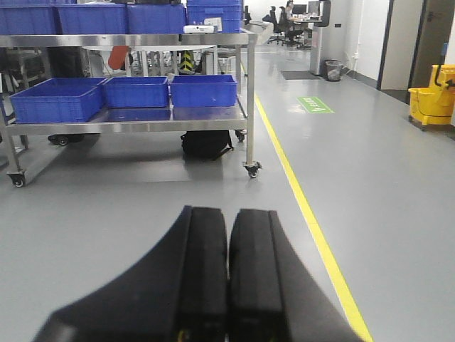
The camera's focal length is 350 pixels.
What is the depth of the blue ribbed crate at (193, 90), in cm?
228.6
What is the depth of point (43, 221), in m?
1.745
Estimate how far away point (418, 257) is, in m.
1.487
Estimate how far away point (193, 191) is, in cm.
201.4
